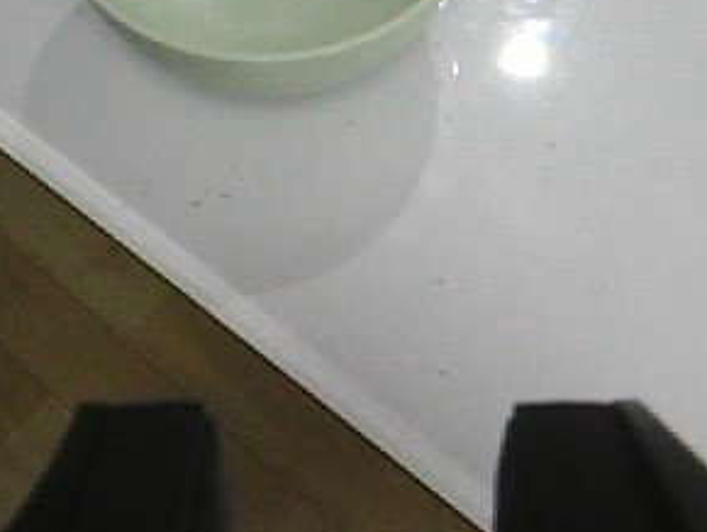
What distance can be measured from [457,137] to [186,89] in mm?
92

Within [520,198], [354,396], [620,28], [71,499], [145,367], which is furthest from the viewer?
[145,367]

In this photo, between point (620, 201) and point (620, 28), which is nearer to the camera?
point (620, 201)

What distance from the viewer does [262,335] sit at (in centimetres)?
36.8

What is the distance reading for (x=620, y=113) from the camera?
1.306ft

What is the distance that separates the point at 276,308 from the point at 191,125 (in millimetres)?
71

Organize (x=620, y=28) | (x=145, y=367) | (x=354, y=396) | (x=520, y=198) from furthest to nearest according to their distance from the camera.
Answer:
1. (x=145, y=367)
2. (x=620, y=28)
3. (x=520, y=198)
4. (x=354, y=396)

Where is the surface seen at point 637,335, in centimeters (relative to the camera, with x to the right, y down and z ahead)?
(8.6, 2.1, 36.9)

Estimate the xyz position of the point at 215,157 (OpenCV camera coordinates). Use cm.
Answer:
(-4.5, -3.5, 38.9)

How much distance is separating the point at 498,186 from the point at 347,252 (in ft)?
0.18

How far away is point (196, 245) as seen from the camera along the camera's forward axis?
37.8cm

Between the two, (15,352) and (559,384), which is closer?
(559,384)

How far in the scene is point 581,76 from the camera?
40.3 centimetres

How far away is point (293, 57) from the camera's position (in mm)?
337

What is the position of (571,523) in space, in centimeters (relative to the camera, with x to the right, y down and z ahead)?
(1.7, 1.9, 9.4)

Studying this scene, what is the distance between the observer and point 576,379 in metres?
0.36

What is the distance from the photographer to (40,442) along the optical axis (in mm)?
1124

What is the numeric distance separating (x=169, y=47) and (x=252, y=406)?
0.82m

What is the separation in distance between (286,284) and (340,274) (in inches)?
0.67

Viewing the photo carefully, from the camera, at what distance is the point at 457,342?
0.37 metres

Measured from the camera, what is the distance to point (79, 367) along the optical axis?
3.778ft

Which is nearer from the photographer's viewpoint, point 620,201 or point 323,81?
point 323,81

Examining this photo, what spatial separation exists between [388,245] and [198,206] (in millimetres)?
62
